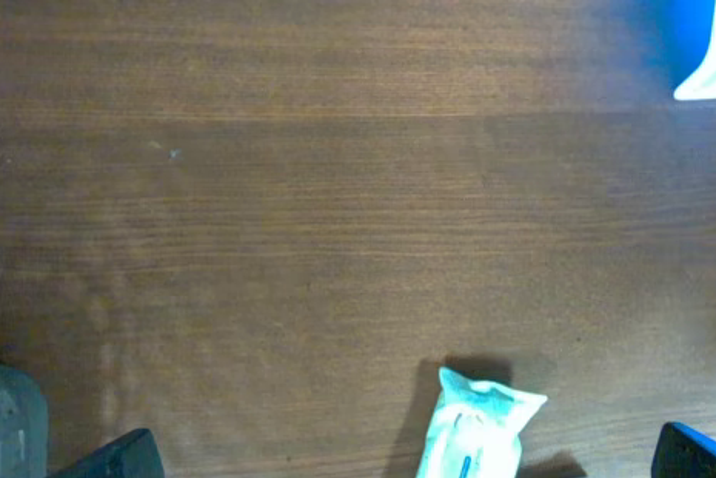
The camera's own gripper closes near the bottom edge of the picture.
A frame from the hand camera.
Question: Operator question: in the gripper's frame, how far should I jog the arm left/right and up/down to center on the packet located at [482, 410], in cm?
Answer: right 5.0 centimetres, down 16.2 centimetres

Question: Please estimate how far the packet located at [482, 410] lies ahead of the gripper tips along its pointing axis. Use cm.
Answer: 20.0 centimetres

